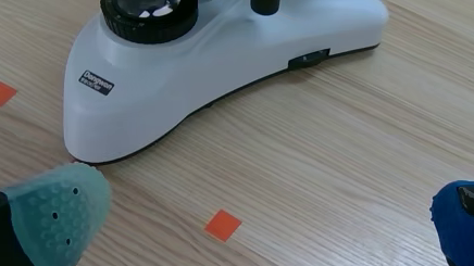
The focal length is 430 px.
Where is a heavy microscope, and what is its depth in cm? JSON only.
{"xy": [215, 10], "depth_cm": 31.3}
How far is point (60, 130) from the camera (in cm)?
32.8
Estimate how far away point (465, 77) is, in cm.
41.5
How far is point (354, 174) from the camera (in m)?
0.342
